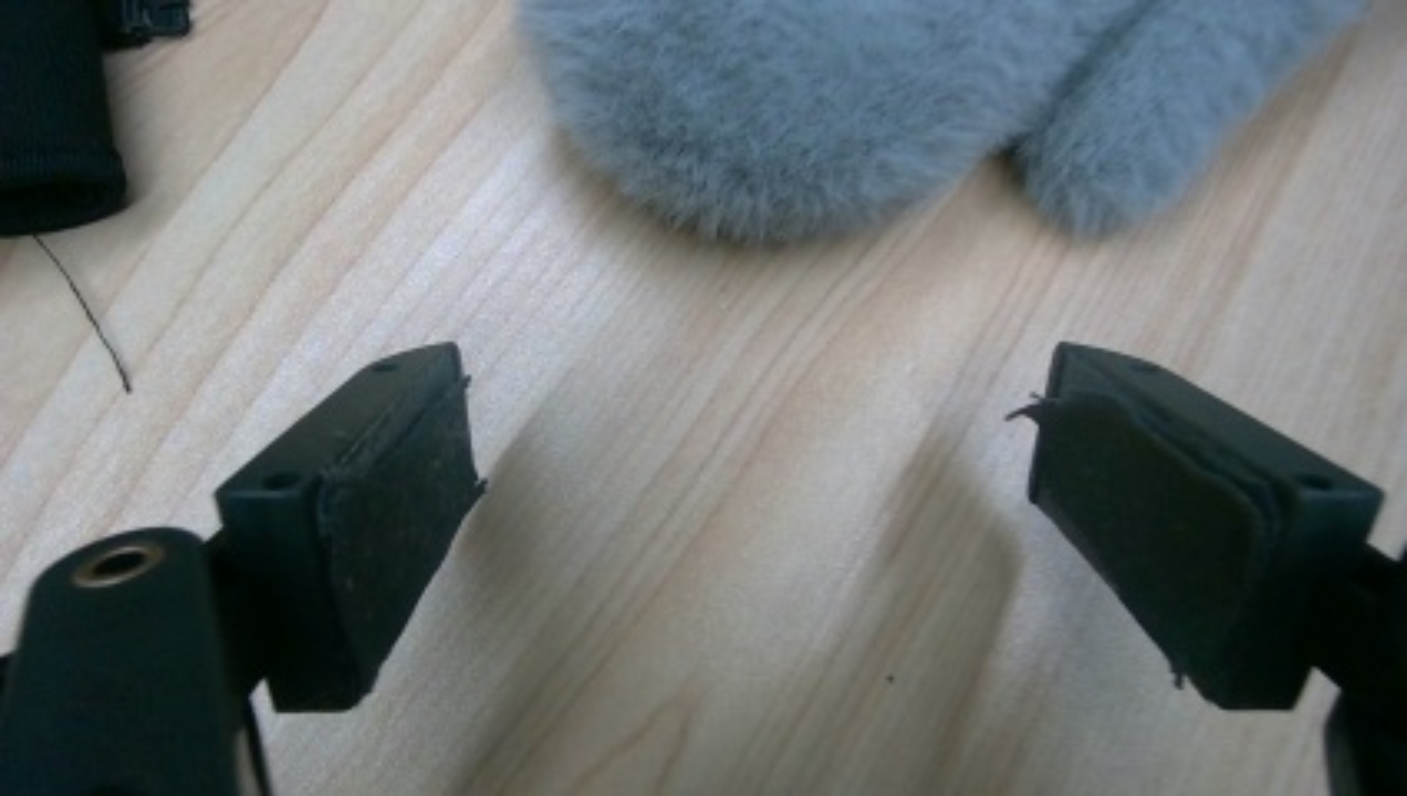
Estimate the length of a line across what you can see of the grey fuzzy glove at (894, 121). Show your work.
Actual span ≈ 10.6 cm
Opposite edges: (565, 121), (1239, 121)
Apparent span = 1239 − 565 = 674 px
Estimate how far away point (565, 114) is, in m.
0.107
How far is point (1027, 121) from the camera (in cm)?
11.2
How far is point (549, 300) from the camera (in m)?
0.116
